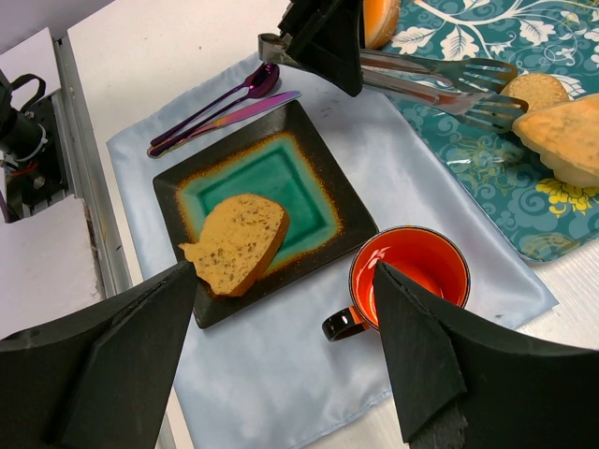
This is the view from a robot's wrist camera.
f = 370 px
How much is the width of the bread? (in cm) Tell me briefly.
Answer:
It's about 10.9 centimeters across.
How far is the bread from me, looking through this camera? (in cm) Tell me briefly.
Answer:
Its depth is about 38.2 centimeters.
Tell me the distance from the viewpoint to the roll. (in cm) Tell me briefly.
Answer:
About 35.5 centimeters.
